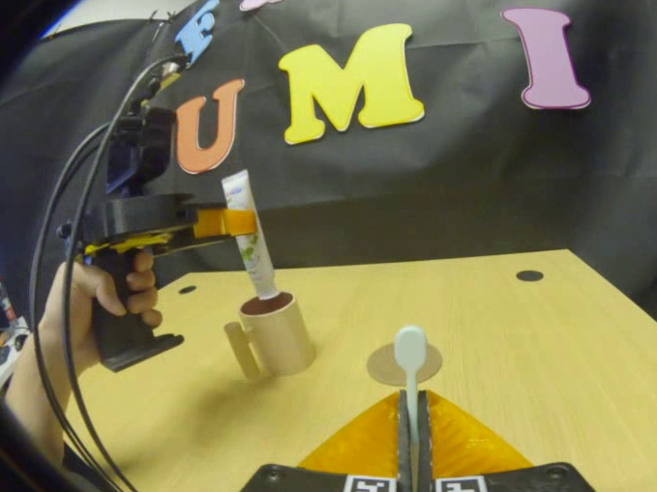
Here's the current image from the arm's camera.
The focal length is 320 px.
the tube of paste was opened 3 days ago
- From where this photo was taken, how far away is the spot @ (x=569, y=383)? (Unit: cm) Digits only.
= 19.8
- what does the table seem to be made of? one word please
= wood
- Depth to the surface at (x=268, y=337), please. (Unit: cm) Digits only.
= 32.1
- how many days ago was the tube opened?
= 3 days ago
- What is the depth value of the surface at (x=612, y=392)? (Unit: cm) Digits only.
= 15.8
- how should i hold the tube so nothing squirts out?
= grip it gently, without squeezing
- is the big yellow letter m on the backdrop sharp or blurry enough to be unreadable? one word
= sharp
